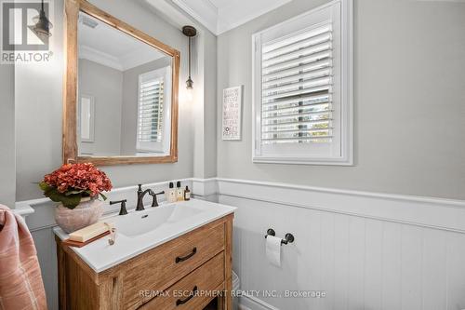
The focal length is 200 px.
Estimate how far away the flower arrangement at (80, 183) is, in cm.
91.9
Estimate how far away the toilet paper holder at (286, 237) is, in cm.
147.6
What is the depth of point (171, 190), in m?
1.55
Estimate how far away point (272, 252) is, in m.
1.45
